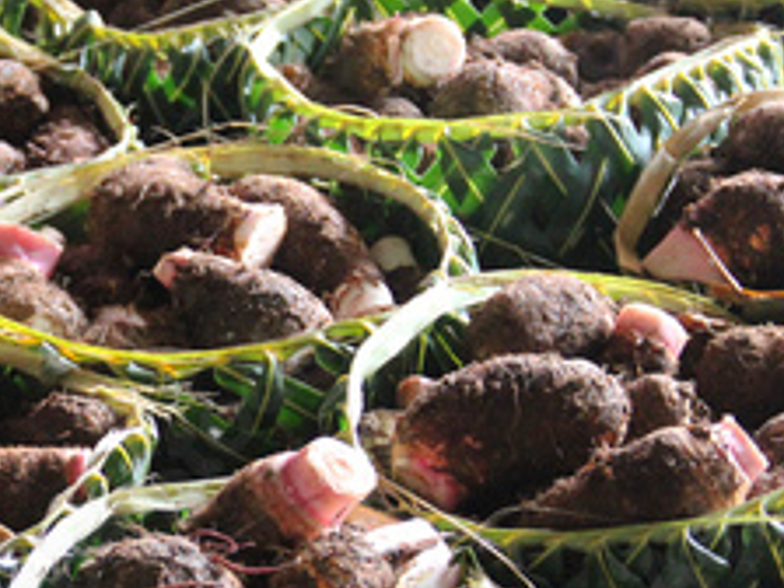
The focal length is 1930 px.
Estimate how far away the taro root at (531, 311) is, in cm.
266.8
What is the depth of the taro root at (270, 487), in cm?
233.0
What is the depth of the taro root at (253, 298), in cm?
276.0
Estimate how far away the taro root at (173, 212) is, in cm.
293.0
